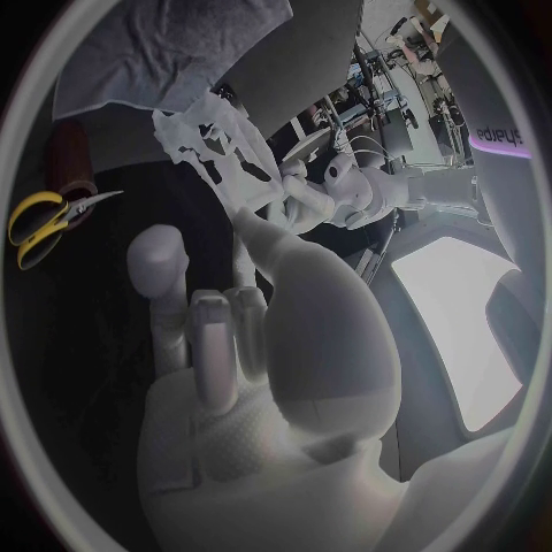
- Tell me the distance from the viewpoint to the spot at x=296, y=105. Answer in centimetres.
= 44.7
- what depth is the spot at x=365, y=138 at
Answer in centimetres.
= 90.5
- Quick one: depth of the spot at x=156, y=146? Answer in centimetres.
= 25.9
